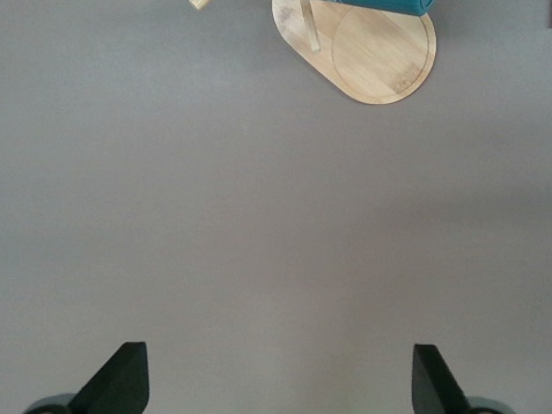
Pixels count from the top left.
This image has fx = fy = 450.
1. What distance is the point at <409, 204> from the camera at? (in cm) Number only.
59.9
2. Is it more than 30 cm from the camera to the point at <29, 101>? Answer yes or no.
yes
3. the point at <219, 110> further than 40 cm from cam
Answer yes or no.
yes
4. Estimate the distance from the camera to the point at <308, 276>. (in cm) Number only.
64.4
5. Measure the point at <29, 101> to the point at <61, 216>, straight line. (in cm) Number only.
16.5
